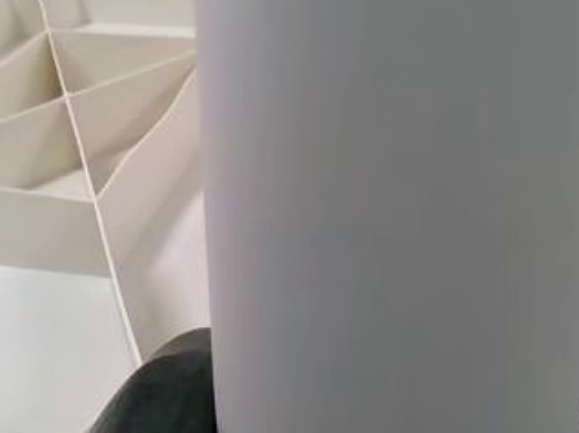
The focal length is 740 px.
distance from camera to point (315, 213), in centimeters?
Approximately 5.3 centimeters
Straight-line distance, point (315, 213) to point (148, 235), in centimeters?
Approximately 29.4 centimeters
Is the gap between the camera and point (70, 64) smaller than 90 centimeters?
Yes
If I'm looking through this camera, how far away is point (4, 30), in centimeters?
Approximately 49.3 centimeters
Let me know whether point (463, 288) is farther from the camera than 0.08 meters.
No
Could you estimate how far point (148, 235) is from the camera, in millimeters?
Approximately 338 millimeters
